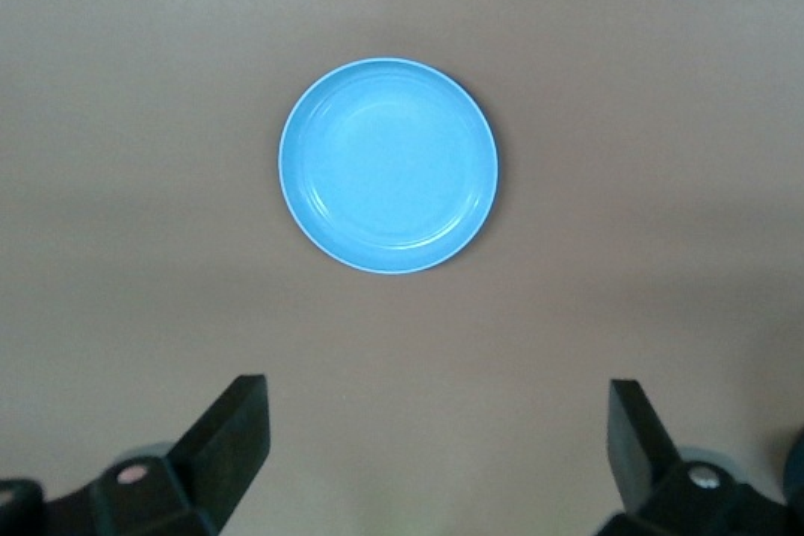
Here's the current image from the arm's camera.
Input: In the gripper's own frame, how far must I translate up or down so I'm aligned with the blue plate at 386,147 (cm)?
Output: up 4.9
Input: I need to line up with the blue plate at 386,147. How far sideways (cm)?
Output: left 7.5
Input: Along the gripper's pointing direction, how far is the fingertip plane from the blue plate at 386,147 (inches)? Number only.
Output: 15.3
